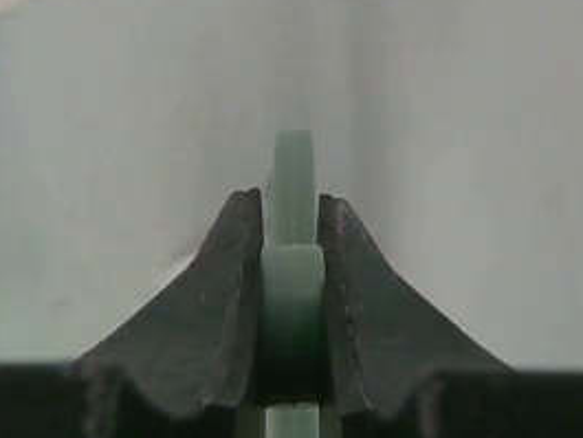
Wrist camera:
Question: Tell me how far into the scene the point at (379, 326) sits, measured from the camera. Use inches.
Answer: Around 3.6 in

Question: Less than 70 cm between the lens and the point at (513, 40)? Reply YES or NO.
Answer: YES

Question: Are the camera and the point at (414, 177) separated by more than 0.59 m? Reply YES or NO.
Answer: NO

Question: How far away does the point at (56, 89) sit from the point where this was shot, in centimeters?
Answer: Around 43.0 cm

